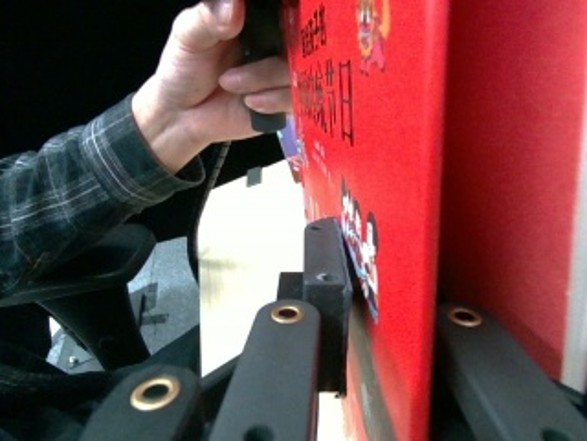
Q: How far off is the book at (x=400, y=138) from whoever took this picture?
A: 0.056 meters
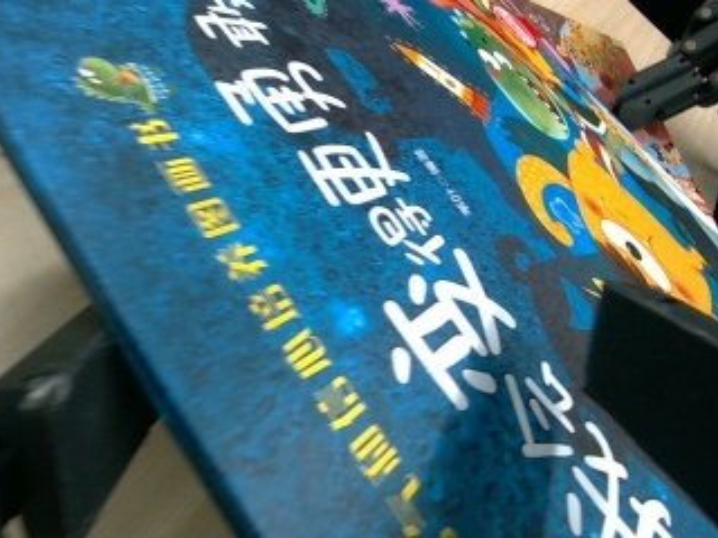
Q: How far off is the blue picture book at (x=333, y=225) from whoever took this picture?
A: 0.089 meters
